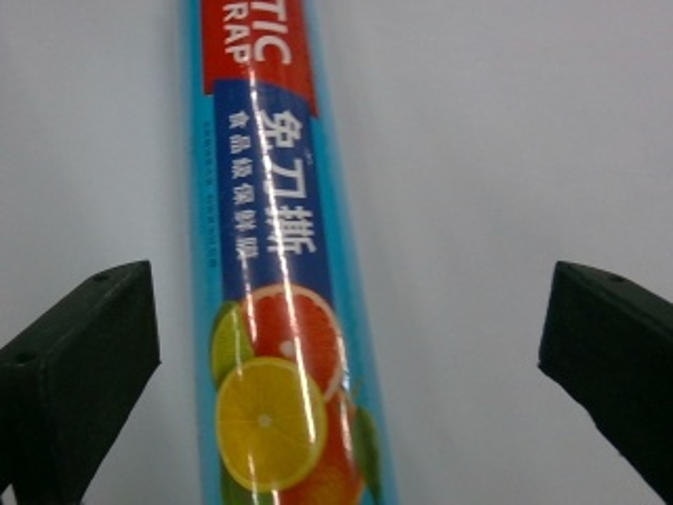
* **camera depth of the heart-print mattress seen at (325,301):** Not found
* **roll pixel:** (274,293)
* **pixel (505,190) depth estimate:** 224mm
